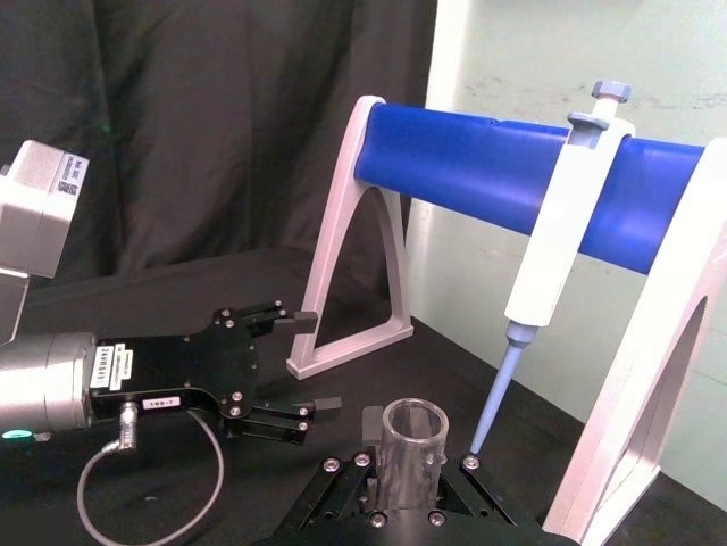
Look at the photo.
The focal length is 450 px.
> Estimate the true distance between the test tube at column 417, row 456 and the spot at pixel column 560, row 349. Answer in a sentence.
Measured point to point, the test tube at column 417, row 456 and the spot at pixel column 560, row 349 are 0.724 m apart.
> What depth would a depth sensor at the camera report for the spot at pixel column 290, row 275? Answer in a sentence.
The depth of the spot at pixel column 290, row 275 is 0.692 m.
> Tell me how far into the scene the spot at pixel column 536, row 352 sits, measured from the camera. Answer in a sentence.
The depth of the spot at pixel column 536, row 352 is 0.807 m.
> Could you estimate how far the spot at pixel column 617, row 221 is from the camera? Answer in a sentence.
As far as I can tell, the spot at pixel column 617, row 221 is 0.249 m from the camera.
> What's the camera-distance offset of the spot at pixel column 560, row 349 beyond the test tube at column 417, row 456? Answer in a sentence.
How much farther the spot at pixel column 560, row 349 is than the test tube at column 417, row 456 from the camera: 0.642 m.
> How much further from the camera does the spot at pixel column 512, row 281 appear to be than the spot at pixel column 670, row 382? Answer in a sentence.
The spot at pixel column 512, row 281 is more remote from the camera than the spot at pixel column 670, row 382 by 0.502 m.
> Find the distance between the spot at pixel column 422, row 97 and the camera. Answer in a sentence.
The estimated depth of the spot at pixel column 422, row 97 from the camera is 0.786 m.
